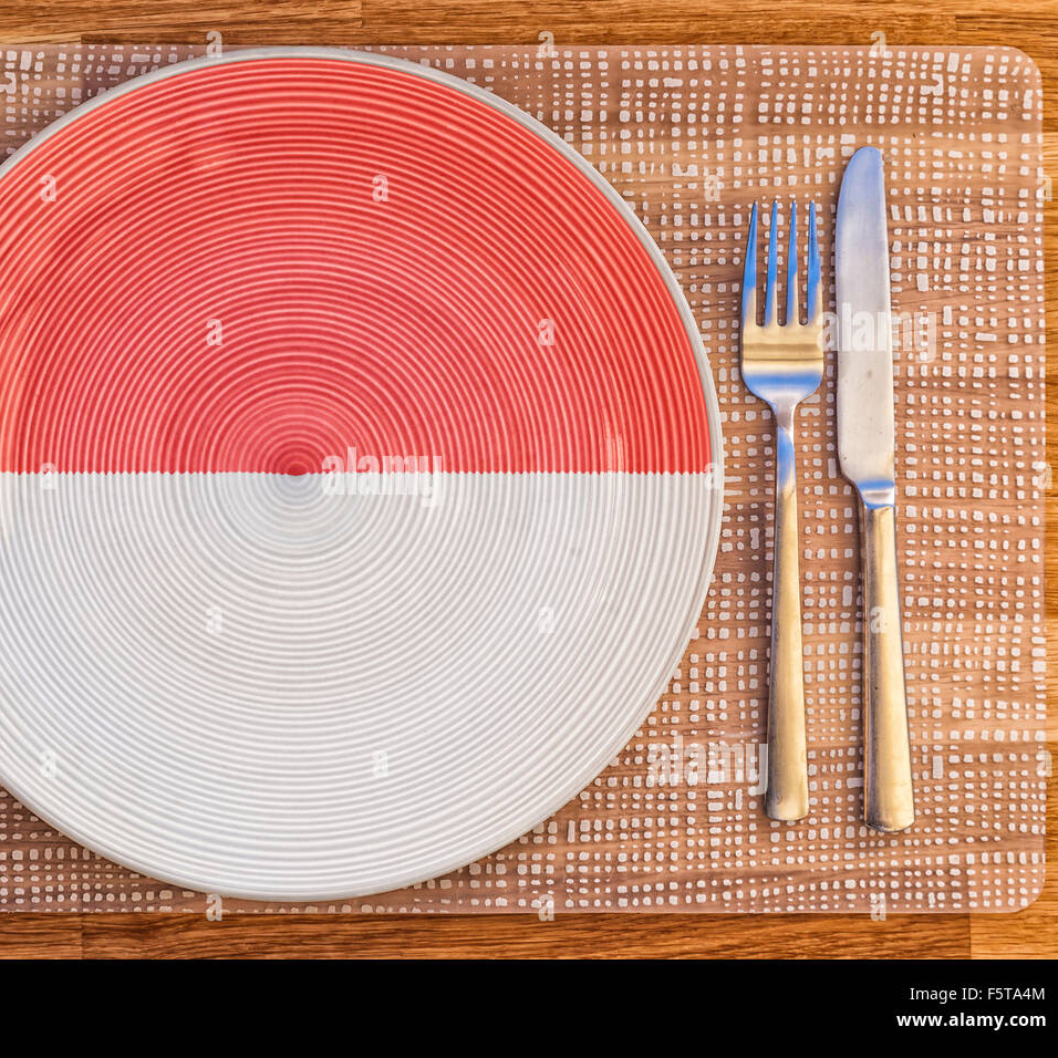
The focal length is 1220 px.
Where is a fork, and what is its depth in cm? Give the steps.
Pixel: (785, 387)
Edge pixels: (776, 206), (785, 819)
Size in pixels = sqrt((785 - 776)^2 + (819 - 206)^2) = 613 px
True size ≈ 20.3 cm
Depth = focal length * true size / size in pixels = 1220 * 20.3 / 613 = 40.4 cm
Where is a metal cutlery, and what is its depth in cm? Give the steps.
Pixel: (871, 475)
Edge pixels: (860, 153), (889, 827)
Size in pixels = sqrt((889 - 860)^2 + (827 - 153)^2) = 675 px
True size ≈ 22.5 cm
Depth = focal length * true size / size in pixels = 1220 * 22.5 / 675 = 40.7 cm
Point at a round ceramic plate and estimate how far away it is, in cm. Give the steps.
Pixel: (296, 475)
Edge pixels: (135, 867), (452, 78)
Size in pixels = sqrt((452 - 135)^2 + (867 - 78)^2) = 850 px
True size ≈ 27.7 cm
Depth = focal length * true size / size in pixels = 1220 * 27.7 / 850 = 39.8 cm
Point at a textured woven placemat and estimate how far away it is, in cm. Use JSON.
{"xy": [703, 738], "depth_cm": 41.0}
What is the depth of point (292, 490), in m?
0.406
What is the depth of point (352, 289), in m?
0.401
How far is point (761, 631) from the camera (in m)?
0.412
